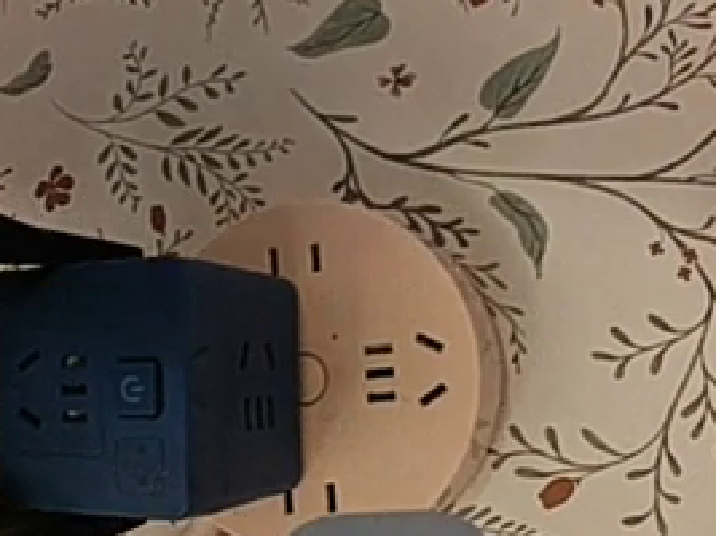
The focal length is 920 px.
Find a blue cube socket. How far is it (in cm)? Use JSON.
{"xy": [143, 373], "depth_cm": 19.8}
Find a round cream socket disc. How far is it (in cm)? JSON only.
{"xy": [403, 368], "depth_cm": 24.2}
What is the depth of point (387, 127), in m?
0.282
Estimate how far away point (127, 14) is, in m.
0.320
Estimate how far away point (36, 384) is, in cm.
20.7
